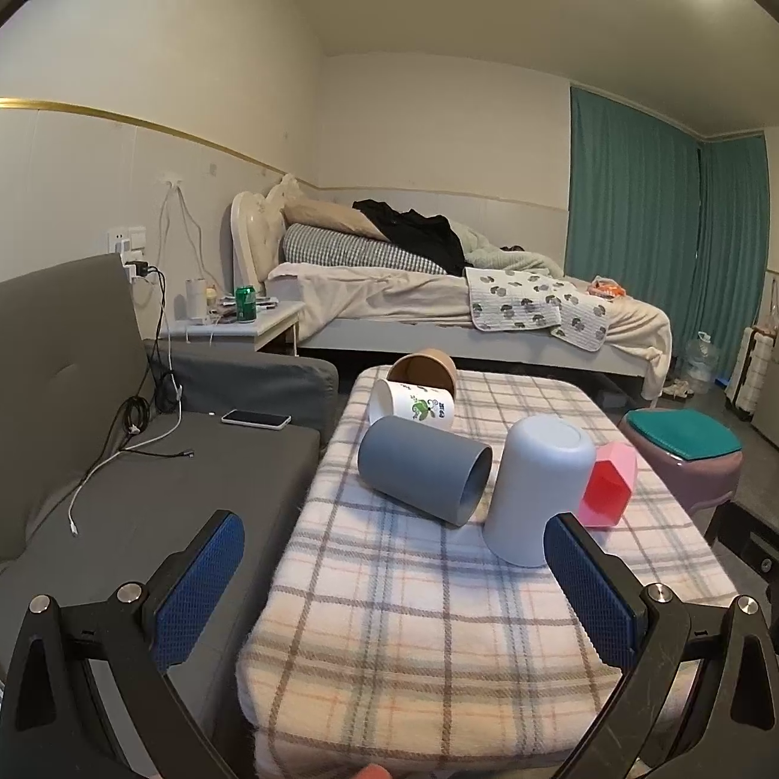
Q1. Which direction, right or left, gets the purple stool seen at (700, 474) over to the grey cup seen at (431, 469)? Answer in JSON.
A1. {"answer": "left"}

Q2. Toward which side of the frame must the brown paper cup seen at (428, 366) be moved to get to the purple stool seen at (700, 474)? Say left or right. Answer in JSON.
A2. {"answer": "right"}

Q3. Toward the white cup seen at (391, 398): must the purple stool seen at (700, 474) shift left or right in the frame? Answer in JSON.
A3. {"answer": "left"}

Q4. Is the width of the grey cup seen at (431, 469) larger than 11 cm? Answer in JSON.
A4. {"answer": false}

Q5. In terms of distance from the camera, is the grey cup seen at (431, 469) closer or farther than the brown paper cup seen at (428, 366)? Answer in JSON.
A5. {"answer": "closer"}

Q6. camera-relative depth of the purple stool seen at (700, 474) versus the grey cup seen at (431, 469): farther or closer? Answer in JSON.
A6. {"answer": "farther"}

